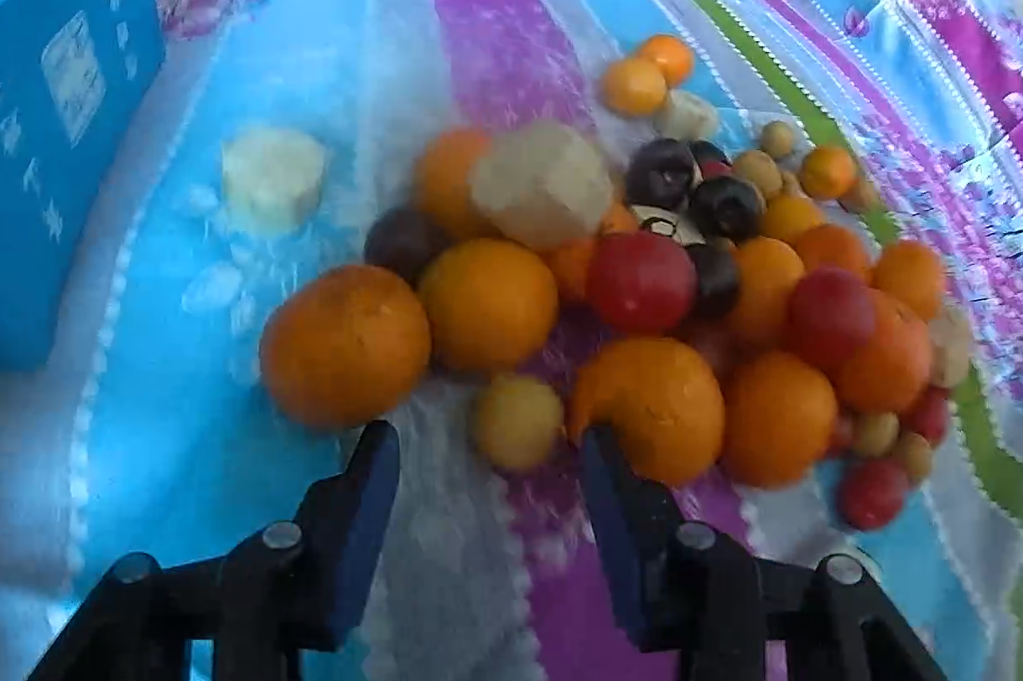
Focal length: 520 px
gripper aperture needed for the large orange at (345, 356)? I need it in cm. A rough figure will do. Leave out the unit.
4

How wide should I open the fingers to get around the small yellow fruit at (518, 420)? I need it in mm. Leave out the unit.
23

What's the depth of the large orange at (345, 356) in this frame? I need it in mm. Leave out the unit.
102

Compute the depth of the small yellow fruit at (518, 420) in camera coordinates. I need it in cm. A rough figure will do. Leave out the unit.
12

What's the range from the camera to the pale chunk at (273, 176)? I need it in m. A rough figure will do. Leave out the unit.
0.14

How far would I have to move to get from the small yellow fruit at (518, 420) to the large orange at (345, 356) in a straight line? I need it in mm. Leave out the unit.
45

